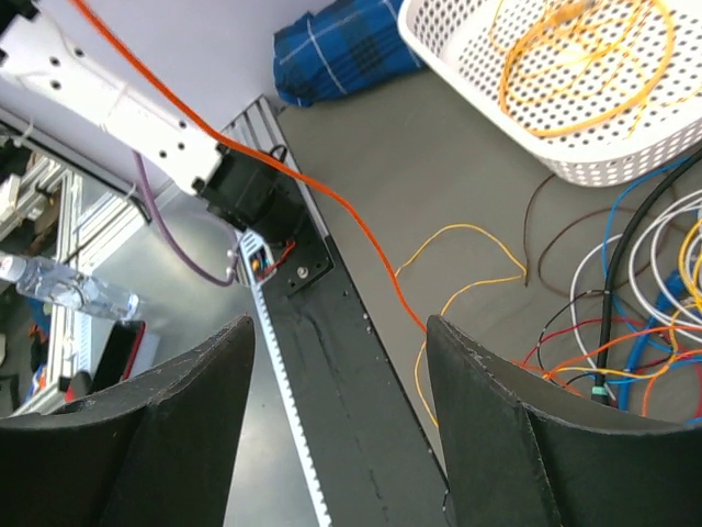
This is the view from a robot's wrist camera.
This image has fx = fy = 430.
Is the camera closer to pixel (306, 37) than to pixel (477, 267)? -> No
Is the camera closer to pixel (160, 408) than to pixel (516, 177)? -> Yes
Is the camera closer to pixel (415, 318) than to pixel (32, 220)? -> Yes
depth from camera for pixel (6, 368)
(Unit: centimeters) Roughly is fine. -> 263 centimetres
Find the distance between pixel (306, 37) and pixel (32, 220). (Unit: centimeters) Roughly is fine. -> 107 centimetres
